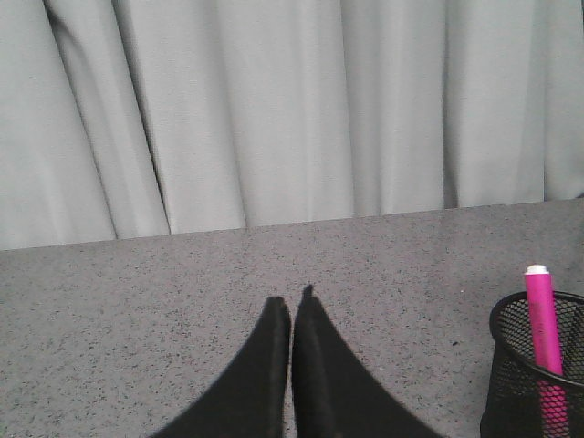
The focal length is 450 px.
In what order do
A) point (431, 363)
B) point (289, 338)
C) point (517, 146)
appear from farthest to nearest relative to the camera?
1. point (517, 146)
2. point (431, 363)
3. point (289, 338)

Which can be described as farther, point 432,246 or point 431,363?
point 432,246

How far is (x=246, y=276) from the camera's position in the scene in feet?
1.725

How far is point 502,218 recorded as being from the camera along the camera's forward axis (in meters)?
0.623

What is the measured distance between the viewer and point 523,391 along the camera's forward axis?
0.265 metres

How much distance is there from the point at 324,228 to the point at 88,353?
1.076 ft

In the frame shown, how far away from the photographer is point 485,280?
0.492 meters

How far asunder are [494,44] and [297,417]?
1.964 ft

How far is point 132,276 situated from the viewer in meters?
0.538

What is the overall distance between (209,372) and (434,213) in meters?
0.403

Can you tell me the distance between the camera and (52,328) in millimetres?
457

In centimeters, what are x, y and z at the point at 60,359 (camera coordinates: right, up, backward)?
(-21.3, -14.5, -41.6)

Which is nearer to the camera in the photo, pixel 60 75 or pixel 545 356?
pixel 545 356

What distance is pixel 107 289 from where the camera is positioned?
0.515m

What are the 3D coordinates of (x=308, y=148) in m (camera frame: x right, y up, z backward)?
(0.022, 0.070, -0.601)

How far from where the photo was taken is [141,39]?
1.738 feet

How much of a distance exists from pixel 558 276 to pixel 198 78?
470 millimetres

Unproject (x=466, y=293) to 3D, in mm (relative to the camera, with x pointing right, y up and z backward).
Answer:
(182, -97, -472)

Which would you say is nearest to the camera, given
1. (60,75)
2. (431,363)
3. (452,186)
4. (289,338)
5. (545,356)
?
(289,338)

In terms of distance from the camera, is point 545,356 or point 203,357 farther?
point 203,357

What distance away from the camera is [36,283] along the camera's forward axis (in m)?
0.535

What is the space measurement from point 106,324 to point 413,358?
11.85 inches
